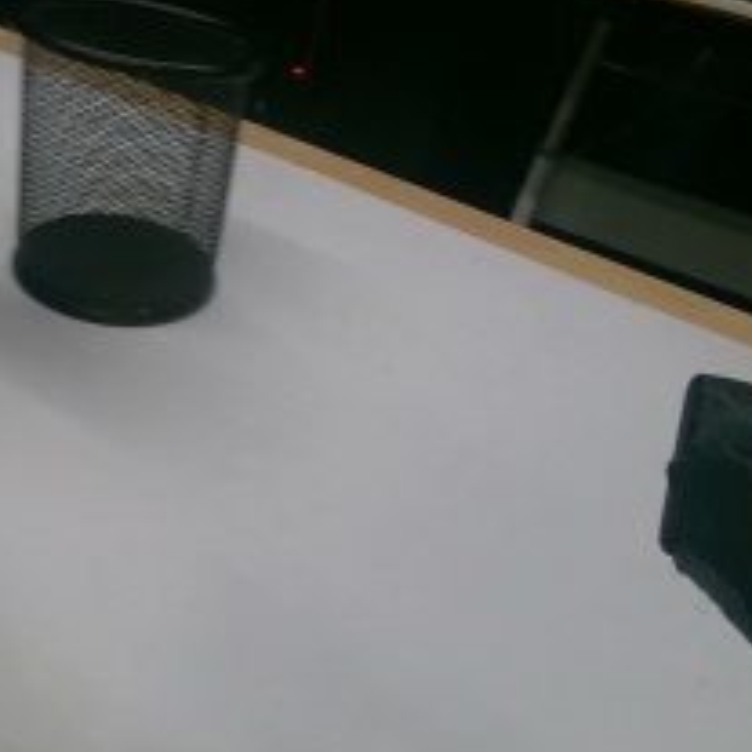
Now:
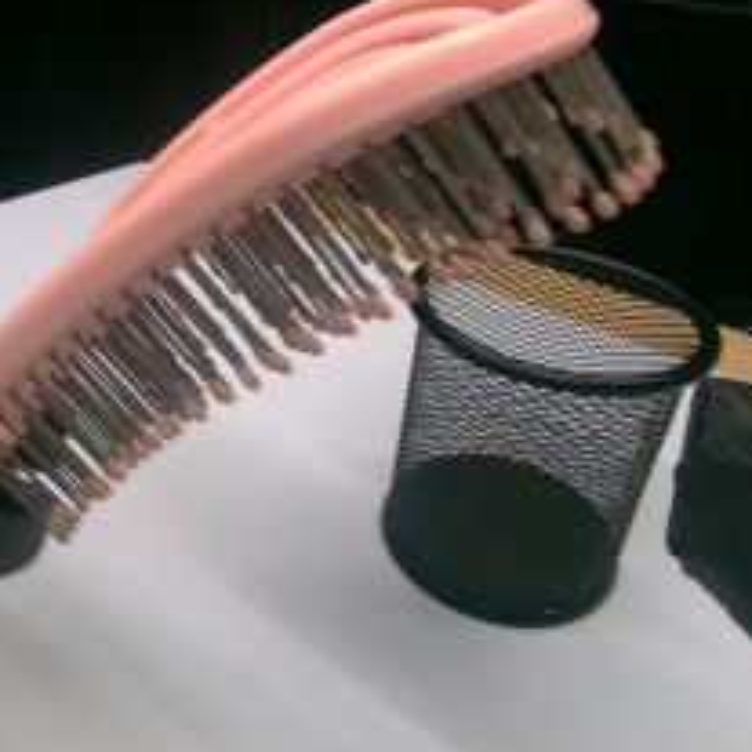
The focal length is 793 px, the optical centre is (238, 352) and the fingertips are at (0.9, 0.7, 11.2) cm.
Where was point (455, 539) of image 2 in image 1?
[77, 270]
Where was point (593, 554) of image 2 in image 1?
[187, 264]
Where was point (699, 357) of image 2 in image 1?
[248, 61]
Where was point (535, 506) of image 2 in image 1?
[145, 245]
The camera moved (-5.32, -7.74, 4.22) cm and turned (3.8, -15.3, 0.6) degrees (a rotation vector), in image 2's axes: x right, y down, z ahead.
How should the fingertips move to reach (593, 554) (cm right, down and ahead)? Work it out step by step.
In image 1: (187, 264)
Lens distortion: small
With the camera's turn undone = (187, 264) rotated by (-3.8, 15.3, -0.6) degrees = (400, 316)
Disparity in y = 316 - 554 = -238 px
Pixels from centre = 316 - 352 = -36 px
Depth = (focal length × move down - pixels from centre × move ahead) / disparity = (793 × (-7.74) - (-36) × 4.22) / (-238) = (-6137.82 - (-151.92)) / (-238) = -5985.9 / (-238) = 25.2 cm
Right of the camera = (x - centre x) × depth / focal length = (593 - 238) × 25.2 / 793 = 11.3 cm
Down from the camera = (y - centre y) × depth / focal length = (554 - 352) × 25.2 / 793 = 6.4 cm
Offset = (right, down, depth) - fingertips = (11.3, 6.4, 25.2) - (0.9, 0.7, 11.2) = (10.4, 5.7, 14.0) cm
If I closed now, would that point be between the fingertips? no
